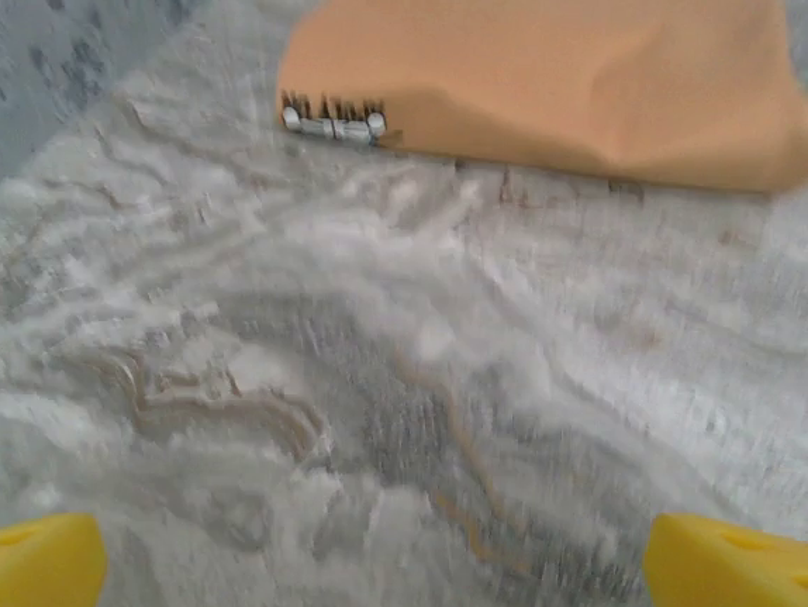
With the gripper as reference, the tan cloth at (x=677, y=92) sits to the right.
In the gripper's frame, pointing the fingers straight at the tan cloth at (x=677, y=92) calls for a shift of 11.4 centimetres right and 6.7 centimetres up.
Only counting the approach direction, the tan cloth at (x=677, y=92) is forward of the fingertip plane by 15.7 centimetres.
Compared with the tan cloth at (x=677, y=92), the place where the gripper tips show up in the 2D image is lower.
